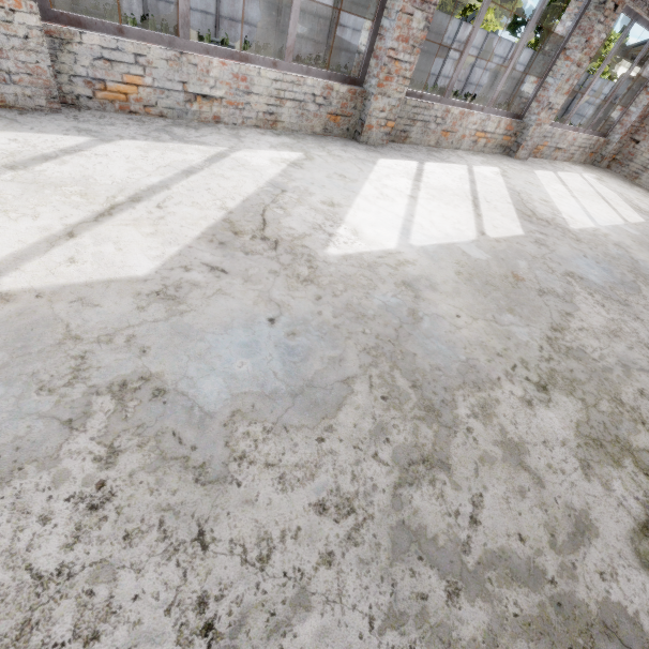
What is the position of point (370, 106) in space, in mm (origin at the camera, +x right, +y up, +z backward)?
(691, 3309, -5167)

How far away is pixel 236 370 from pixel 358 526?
3.15ft

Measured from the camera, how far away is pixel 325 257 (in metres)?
2.88

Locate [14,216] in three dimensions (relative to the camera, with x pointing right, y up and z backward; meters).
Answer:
(-2.05, 0.71, -2.26)

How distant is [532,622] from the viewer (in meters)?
1.38

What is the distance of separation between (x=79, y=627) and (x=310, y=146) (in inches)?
201

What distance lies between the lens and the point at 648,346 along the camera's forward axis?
3227mm

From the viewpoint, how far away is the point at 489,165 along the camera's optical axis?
6773mm

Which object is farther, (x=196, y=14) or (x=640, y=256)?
(x=196, y=14)

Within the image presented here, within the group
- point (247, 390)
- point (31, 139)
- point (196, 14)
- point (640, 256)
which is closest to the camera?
point (247, 390)

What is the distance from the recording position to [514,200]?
5.48m

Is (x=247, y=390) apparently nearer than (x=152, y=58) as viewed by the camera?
Yes

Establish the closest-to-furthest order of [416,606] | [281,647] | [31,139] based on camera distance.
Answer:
[281,647]
[416,606]
[31,139]

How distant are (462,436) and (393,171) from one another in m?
4.15

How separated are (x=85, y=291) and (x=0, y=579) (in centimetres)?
138

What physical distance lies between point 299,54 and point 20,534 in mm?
21955

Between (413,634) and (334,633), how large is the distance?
0.98ft

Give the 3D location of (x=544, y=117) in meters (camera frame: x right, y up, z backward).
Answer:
(4.74, 4.47, -7.33)

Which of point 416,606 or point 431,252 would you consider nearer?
point 416,606

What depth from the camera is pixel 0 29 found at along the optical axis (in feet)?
9.64

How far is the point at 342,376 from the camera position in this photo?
2.02 m

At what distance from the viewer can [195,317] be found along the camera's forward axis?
2.05 m

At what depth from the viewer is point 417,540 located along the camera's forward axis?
1.49m
